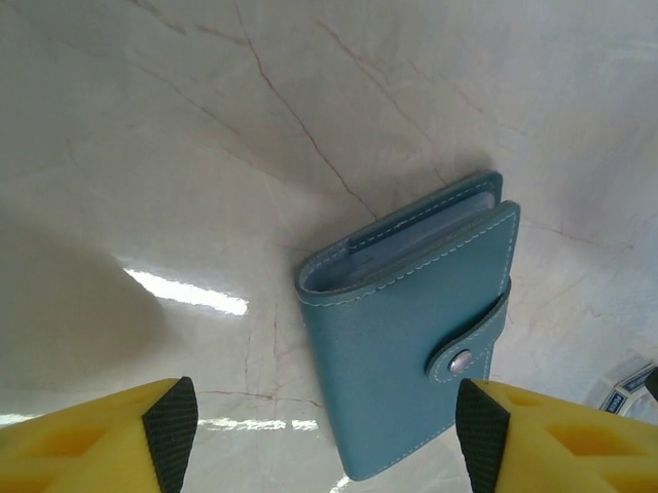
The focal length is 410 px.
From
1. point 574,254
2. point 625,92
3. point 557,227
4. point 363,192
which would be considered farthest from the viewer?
point 574,254

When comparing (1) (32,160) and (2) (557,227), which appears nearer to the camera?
(1) (32,160)

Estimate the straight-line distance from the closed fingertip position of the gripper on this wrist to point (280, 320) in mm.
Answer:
31

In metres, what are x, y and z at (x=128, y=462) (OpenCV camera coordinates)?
(-0.031, 0.034, 0.062)

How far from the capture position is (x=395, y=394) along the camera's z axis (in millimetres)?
137

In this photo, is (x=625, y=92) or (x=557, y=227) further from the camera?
(x=557, y=227)

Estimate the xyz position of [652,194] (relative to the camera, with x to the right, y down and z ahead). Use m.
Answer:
(0.182, -0.029, 0.221)

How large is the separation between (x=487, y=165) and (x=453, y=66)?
0.130 feet

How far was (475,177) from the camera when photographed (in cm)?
12.9

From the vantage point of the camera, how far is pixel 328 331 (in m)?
0.11

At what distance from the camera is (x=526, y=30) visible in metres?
0.12

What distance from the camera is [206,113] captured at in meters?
0.08

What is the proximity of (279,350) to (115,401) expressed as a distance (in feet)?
0.18

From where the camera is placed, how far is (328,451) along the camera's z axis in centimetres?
16.8

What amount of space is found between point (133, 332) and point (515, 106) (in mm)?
128

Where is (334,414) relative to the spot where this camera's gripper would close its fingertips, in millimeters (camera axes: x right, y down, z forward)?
(3, 20, 40)

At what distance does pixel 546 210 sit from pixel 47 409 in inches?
7.19

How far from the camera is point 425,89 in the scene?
0.11m

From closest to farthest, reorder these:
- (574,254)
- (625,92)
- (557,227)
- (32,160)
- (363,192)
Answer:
(32,160) < (363,192) < (625,92) < (557,227) < (574,254)

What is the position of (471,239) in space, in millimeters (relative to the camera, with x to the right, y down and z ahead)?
(43, -2, 116)

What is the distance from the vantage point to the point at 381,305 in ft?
0.36

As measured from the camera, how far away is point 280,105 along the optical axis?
3.44 inches

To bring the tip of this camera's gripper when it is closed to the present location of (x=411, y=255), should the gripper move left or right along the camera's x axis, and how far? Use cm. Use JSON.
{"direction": "right", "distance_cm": 2.4}

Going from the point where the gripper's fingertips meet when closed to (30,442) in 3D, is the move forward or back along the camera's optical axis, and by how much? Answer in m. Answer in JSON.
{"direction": "back", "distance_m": 0.030}

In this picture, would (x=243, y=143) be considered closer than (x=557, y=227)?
Yes

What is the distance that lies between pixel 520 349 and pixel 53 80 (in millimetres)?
238

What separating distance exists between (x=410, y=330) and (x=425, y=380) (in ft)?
0.10
